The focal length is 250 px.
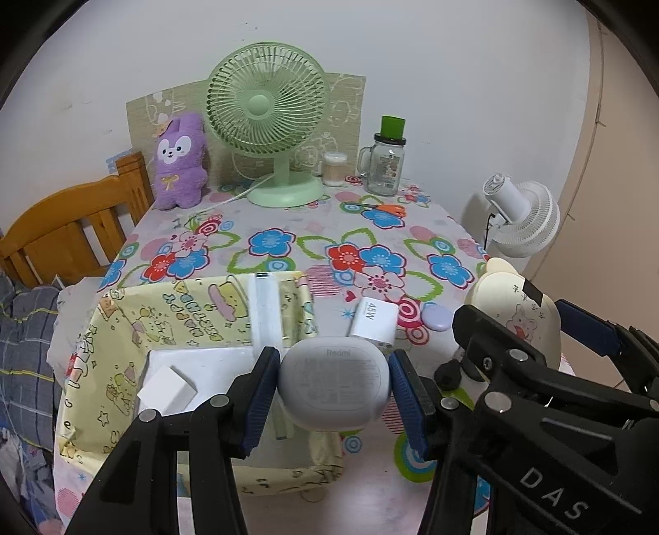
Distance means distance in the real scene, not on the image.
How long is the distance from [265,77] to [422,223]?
39.1 cm

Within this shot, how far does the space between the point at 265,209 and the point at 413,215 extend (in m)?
0.30

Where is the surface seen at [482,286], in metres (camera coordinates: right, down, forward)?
(0.079, -0.001, 0.116)

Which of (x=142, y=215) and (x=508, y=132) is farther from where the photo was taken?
(x=508, y=132)

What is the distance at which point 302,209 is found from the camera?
0.48 m

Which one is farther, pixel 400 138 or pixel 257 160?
pixel 257 160

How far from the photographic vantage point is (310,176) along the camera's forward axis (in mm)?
555

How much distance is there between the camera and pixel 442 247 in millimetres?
418

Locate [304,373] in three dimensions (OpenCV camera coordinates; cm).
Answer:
(-1.2, 3.6, 10.4)

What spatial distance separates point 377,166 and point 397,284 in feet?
1.03

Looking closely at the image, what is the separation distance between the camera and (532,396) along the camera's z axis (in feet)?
0.16

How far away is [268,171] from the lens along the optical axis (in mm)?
583

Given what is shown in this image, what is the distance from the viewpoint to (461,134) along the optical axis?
0.59m

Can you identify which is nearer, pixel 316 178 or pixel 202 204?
pixel 202 204

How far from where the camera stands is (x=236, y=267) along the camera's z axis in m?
0.34

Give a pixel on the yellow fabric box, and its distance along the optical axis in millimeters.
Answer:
(123,329), 179 millimeters

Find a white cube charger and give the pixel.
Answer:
[164,389]

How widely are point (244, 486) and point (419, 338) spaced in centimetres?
24.0

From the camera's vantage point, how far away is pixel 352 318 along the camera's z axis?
0.965 ft

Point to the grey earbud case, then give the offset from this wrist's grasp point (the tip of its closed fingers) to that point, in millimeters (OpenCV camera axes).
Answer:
(333, 382), offset (1, 5, -29)
